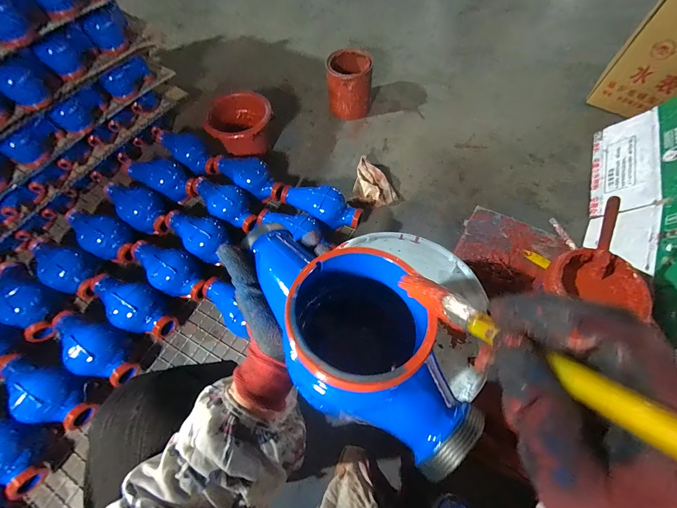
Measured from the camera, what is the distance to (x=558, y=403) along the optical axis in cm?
11.4

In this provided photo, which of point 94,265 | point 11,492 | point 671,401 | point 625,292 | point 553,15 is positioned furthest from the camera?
point 553,15

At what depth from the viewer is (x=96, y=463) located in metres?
0.272

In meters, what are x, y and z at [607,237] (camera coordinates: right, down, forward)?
(0.440, -0.027, 0.474)

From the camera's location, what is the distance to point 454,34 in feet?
4.291

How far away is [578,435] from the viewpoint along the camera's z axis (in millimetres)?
113

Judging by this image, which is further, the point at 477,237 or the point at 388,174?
the point at 388,174

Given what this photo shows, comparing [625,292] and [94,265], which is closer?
[625,292]

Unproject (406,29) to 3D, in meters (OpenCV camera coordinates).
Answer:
(0.316, -1.050, 1.358)

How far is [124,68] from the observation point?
960 millimetres

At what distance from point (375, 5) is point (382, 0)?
0.144ft

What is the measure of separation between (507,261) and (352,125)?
77.5 centimetres

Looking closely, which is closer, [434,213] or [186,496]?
[186,496]

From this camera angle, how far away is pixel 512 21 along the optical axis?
4.259ft

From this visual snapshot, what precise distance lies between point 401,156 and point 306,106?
1.520ft

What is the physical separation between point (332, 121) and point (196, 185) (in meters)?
0.569

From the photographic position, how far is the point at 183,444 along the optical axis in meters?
0.256

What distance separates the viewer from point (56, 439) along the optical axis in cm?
66.4

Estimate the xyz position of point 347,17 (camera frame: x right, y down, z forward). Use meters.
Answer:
(0.046, -1.252, 1.534)

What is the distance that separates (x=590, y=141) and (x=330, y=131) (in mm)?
894

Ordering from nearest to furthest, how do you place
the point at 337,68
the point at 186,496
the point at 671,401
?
the point at 671,401
the point at 186,496
the point at 337,68

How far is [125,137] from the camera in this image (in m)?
1.098

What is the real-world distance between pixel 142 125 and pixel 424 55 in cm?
121.6
